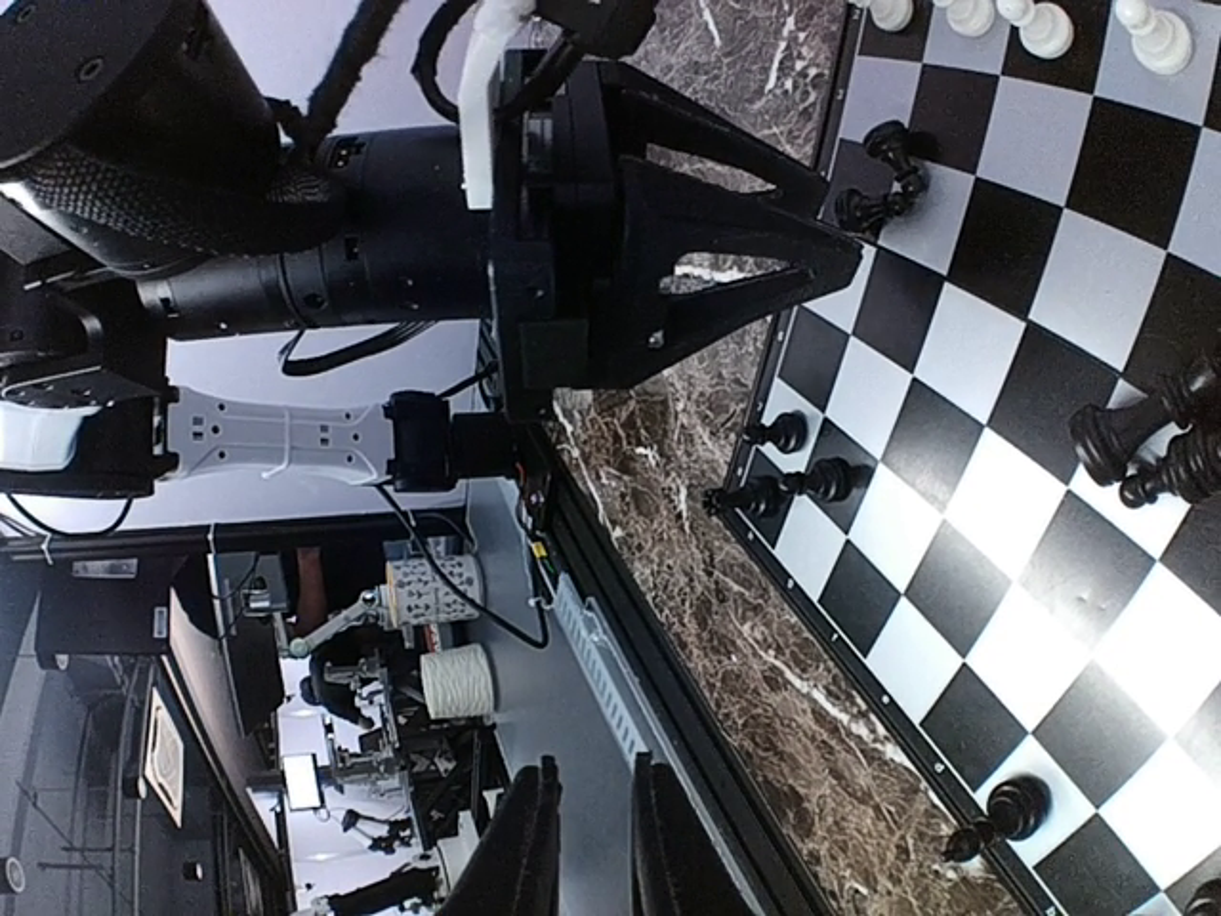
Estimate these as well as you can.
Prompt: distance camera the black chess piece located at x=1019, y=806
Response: 13.7 cm

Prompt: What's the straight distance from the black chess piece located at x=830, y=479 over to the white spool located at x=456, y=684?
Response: 70.3 cm

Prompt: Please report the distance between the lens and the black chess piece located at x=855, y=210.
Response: 19.4 cm

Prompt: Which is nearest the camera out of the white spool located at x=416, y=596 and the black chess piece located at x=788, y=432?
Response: the black chess piece

